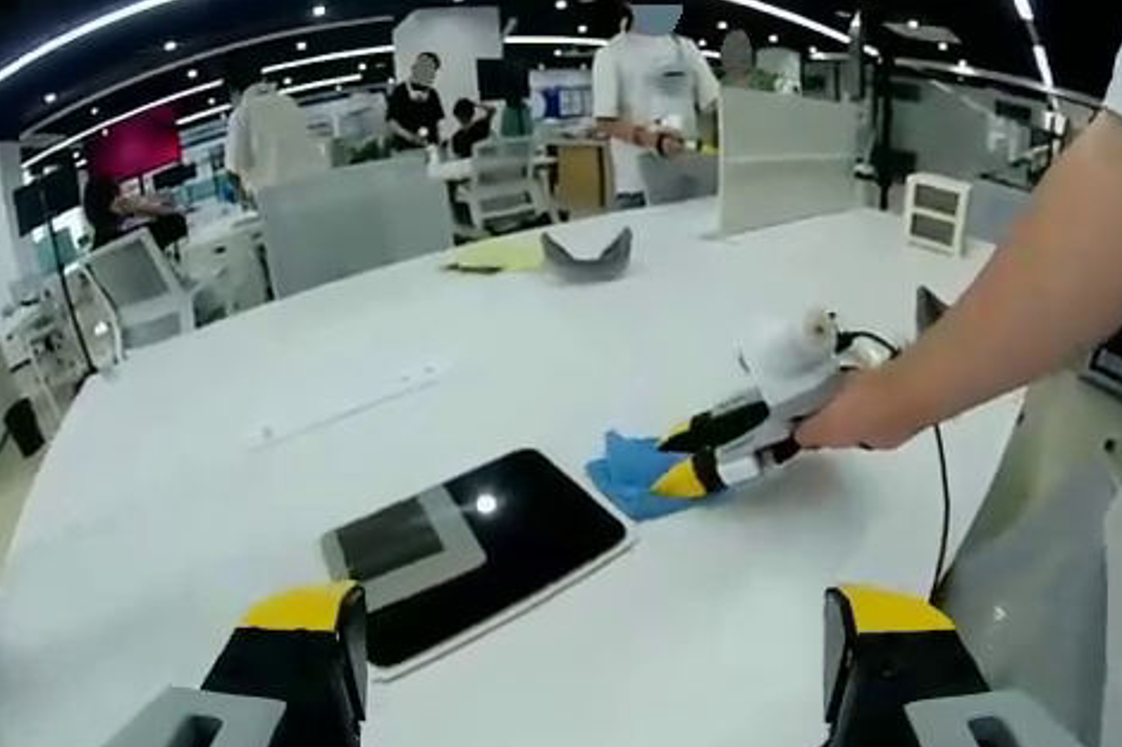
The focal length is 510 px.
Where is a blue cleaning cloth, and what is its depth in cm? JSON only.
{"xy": [636, 464], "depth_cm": 45.2}
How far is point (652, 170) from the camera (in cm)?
158.1
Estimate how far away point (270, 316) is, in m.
0.911
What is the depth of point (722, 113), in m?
1.026
